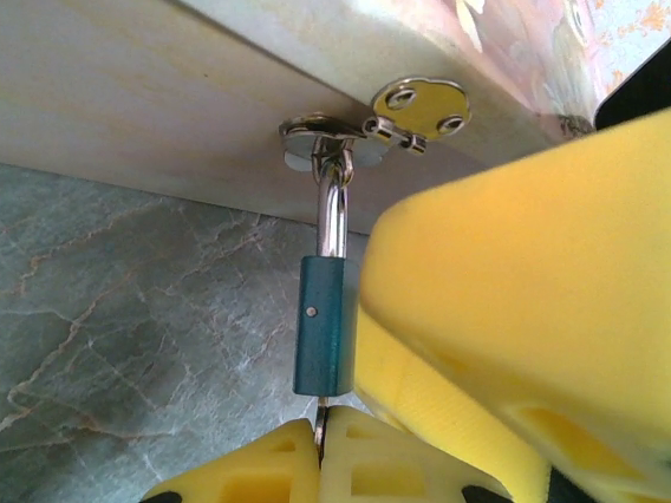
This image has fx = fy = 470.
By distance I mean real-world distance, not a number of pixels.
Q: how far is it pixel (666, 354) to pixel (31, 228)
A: 4.4 in
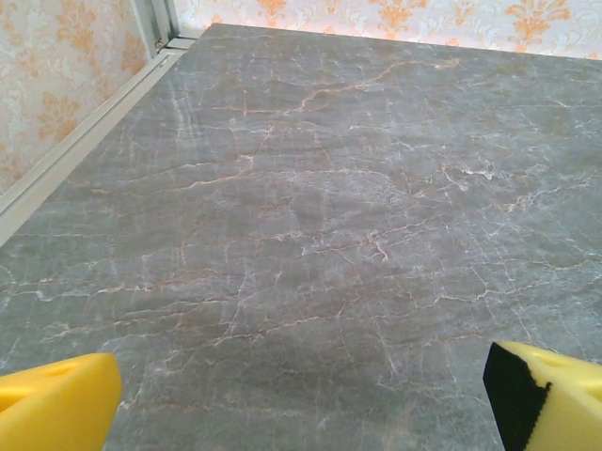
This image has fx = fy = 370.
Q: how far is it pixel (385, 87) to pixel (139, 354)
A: 11.9 in
